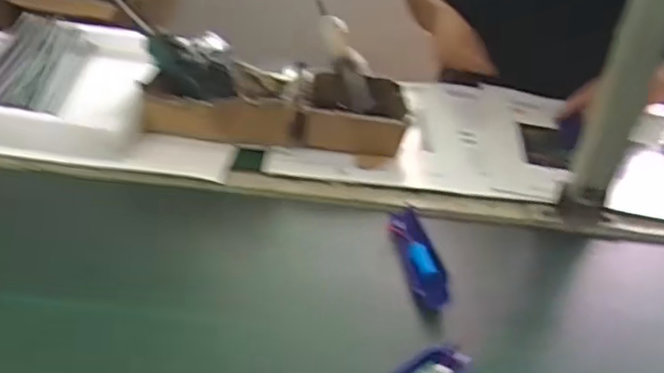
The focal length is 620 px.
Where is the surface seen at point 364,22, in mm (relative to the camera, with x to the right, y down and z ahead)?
(73, -371, 1405)

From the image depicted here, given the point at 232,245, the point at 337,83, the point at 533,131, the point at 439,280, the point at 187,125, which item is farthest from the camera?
the point at 533,131

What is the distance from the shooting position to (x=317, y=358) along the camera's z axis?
1.828 feet

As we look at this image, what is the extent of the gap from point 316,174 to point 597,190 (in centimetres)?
36.2

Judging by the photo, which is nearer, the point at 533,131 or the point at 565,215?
the point at 565,215

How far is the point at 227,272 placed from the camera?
726mm

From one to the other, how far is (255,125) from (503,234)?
35.6 centimetres

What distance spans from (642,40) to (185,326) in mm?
573

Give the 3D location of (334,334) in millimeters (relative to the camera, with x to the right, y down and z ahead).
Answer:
(2, 138, 580)

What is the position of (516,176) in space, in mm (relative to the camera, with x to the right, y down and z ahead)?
(255, -14, 857)

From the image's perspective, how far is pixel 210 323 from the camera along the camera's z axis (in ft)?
1.836

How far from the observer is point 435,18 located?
1.245 meters

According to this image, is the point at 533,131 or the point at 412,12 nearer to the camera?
the point at 533,131

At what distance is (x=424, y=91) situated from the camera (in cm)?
115.4

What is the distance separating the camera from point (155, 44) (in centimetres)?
91.1

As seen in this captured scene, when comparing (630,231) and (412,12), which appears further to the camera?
(412,12)

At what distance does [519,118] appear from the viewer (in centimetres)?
106.3

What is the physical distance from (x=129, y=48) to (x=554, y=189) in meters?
0.777

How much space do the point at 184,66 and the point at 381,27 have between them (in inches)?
24.14

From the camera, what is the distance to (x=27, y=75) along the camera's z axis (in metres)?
0.915

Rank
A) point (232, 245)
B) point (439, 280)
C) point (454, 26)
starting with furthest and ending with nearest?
1. point (454, 26)
2. point (232, 245)
3. point (439, 280)

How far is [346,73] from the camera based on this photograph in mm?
950

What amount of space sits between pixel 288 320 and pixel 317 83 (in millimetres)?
506
